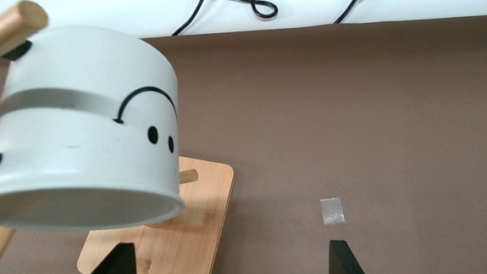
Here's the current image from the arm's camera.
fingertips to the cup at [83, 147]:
0.09 meters
